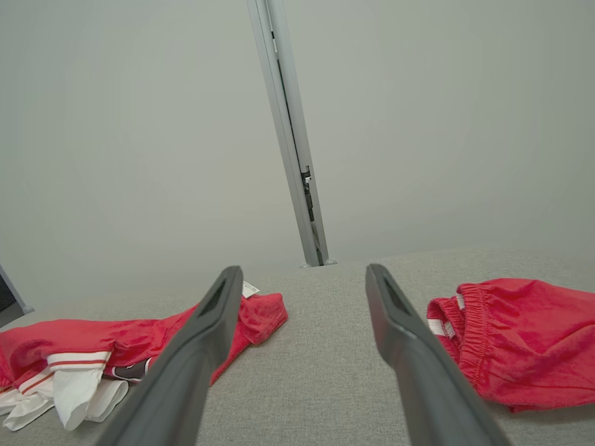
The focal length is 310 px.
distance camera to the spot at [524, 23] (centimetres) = 58.6
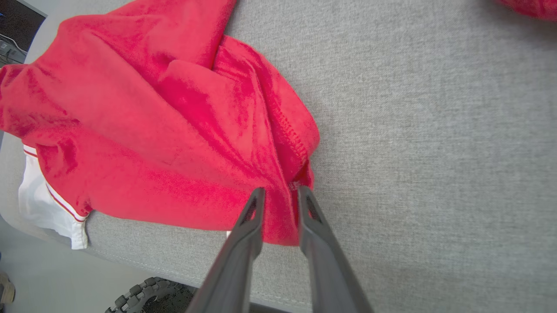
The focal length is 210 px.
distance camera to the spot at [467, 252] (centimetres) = 9.2
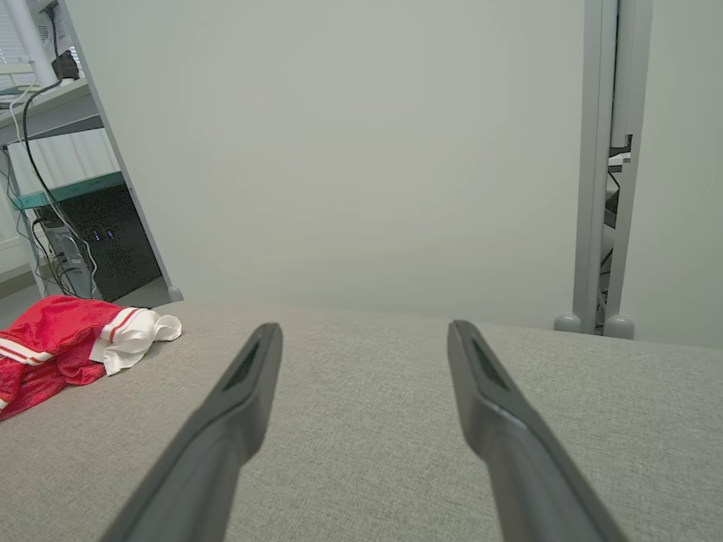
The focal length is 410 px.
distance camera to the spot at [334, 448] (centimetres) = 27.3
